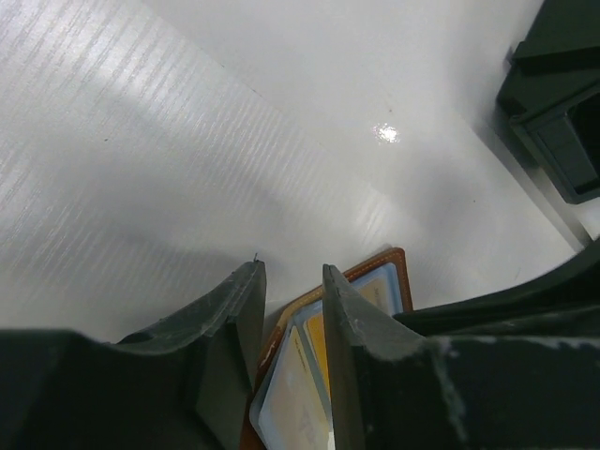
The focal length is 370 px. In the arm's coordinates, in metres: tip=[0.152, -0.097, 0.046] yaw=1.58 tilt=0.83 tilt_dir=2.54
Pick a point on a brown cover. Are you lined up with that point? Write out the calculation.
Brown cover: pixel (386, 257)
Spot straight below the gripper: (252, 244)
Offset right in the image ≈ 0.088 m
Offset up in the image ≈ -0.021 m
Image right, in the arm's axes = (cos(yaw), sin(yaw)) = (cos(1.58), sin(1.58)) = (-0.009, 1.000)
Image up, in the arm's axes = (-sin(yaw), cos(yaw)) = (-1.000, -0.009)
Move = offset right · image right + offset up · image up = 0.088 · (-0.009, 1.000) + (-0.021) · (-1.000, -0.009) = (0.020, 0.088) m
Goal = tip + move = (0.152, -0.097) + (0.020, 0.088) = (0.172, -0.009) m
Length of the move = √(0.020² + 0.088²) = 0.090 m
Lined up (within 0.02 m)? 0.090 ≥ 0.02, so no
